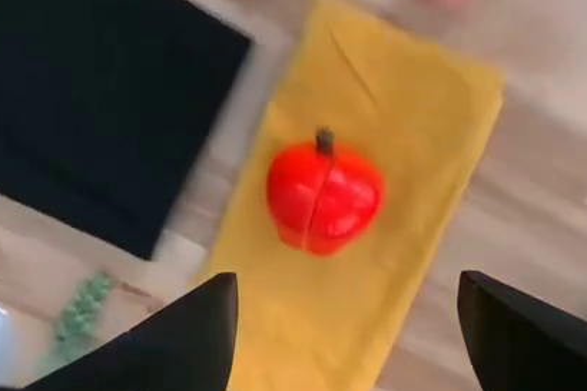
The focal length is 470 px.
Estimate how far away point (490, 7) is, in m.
0.244
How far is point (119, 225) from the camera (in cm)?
26.0
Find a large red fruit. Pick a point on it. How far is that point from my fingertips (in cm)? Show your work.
Where the fingertips would meet: pixel (354, 291), depth ~ 10.9 cm
Large red fruit: pixel (324, 192), depth ~ 22.2 cm
Ahead = object depth - fingertip depth = 22.2 - 10.9 = 11.3 cm
Right of the fingertips ~ -0.3 cm
Down from the fingertips ~ -2.8 cm
Distance = sqrt(ahead**2 + right**2 + down**2) = sqrt(11.3**2 + (-0.3)**2 + (-2.8)**2) = 11.6 cm
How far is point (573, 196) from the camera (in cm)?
27.5
